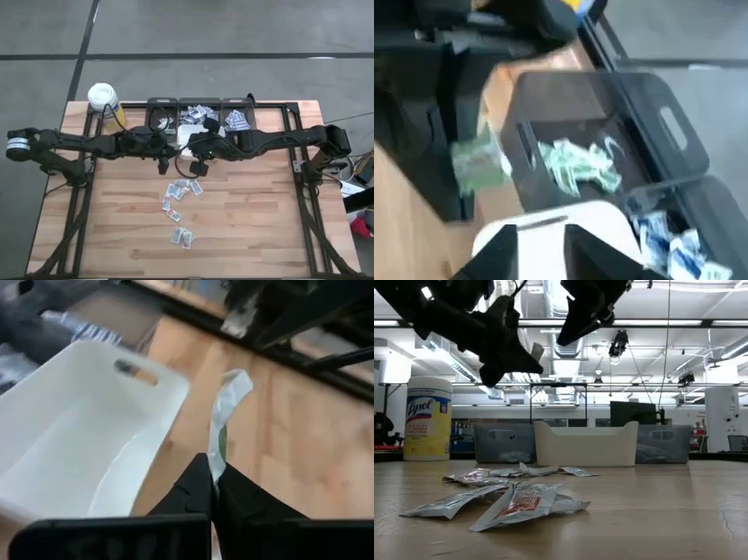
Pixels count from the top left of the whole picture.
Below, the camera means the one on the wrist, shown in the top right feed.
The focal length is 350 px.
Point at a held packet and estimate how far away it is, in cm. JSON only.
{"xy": [477, 166], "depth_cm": 15.3}
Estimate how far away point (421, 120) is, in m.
0.141
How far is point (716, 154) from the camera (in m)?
1.869
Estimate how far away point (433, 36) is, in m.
0.143
